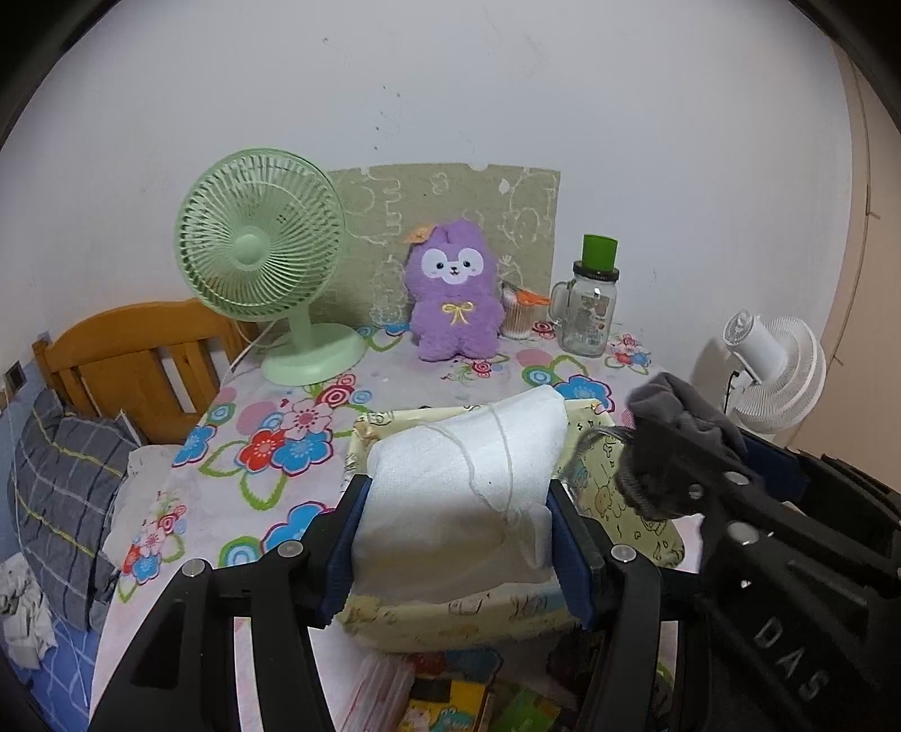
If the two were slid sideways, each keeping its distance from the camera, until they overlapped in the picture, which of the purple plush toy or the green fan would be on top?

The green fan

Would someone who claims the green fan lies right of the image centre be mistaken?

Yes

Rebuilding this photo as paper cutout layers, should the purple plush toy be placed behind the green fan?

Yes

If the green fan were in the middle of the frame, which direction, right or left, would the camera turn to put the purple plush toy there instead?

Right

